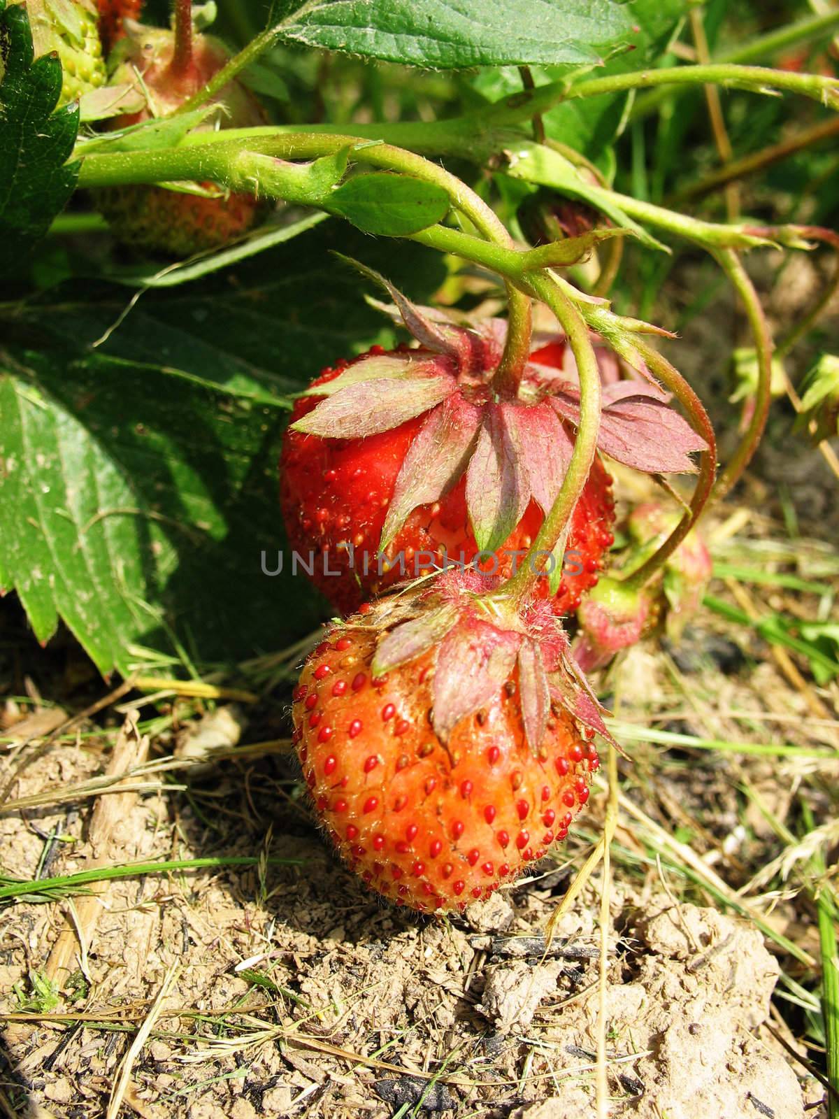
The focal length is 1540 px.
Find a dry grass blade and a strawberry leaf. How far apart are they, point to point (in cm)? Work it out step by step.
Dry grass blade: at (103, 855), depth ≈ 15.5 cm
Strawberry leaf: at (375, 405), depth ≈ 14.7 cm
Difference across the image ≈ 5.2 cm
Depth difference = 15.5 − 14.7 = 0.8 cm
Distance = √(difference across the image² + depth difference²) = √(5.2² + 0.8²) = 5.3 cm
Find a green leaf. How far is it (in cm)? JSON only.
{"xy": [389, 204], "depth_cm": 14.6}
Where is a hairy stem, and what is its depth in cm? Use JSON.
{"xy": [287, 182], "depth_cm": 14.9}
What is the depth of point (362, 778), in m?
0.135
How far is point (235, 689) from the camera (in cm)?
17.7
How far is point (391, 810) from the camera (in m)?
0.135
